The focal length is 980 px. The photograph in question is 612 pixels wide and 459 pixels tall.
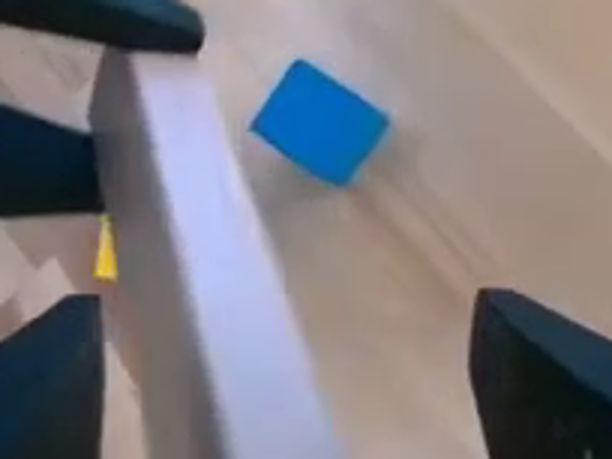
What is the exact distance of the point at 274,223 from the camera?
0.36m

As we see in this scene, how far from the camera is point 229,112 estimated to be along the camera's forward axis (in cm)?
37.0

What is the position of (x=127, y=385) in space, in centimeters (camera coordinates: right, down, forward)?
(-6.9, 5.9, 37.2)

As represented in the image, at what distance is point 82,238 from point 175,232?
0.822 ft

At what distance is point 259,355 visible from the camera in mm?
135

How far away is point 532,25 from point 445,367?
11.7 centimetres

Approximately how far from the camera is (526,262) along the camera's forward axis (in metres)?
0.32

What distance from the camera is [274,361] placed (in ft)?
0.44

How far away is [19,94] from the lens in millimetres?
408

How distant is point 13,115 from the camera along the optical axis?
0.642 ft

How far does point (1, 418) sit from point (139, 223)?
91mm

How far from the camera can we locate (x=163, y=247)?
150mm

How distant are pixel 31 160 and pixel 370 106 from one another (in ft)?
0.51

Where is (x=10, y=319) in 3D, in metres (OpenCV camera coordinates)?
(-0.122, 0.037, 0.394)

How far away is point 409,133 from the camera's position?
1.125 ft

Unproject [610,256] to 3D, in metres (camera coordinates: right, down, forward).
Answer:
(0.093, 0.008, 0.315)

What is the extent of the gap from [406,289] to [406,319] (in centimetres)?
1.0
